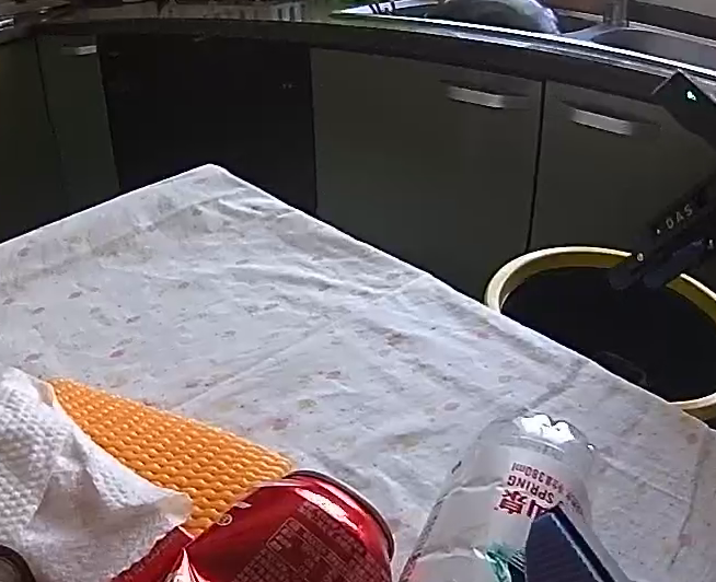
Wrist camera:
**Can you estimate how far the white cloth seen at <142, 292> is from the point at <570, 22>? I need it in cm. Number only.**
99.7

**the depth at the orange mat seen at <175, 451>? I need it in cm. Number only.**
28.7

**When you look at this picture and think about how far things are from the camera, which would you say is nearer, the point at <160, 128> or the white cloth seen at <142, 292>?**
white cloth seen at <142, 292>

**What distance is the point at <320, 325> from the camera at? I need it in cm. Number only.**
41.8

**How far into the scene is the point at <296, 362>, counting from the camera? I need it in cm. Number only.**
38.5

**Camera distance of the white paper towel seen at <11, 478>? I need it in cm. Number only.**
22.0

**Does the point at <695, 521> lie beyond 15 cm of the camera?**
Yes.

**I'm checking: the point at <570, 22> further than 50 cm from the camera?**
Yes.

